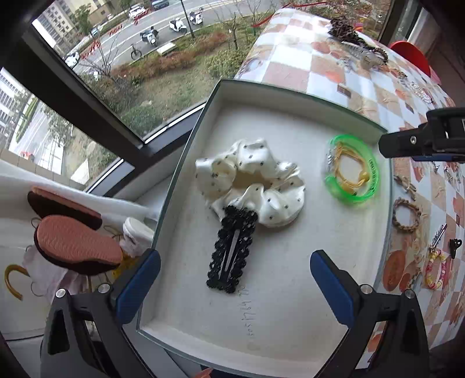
**Question:** In the real world, how wide is the black hair clip @ (x=223, y=277)? Use a full sentence.
**Answer:** A gripper closing on the black hair clip @ (x=223, y=277) needs an opening of about 2.9 centimeters.

**Question:** From the dotted white scrunchie @ (x=247, y=162), how far is the black hair clip @ (x=223, y=277)? Use a full sentence.
**Answer:** The dotted white scrunchie @ (x=247, y=162) and the black hair clip @ (x=223, y=277) sit about 10.2 centimeters from each other.

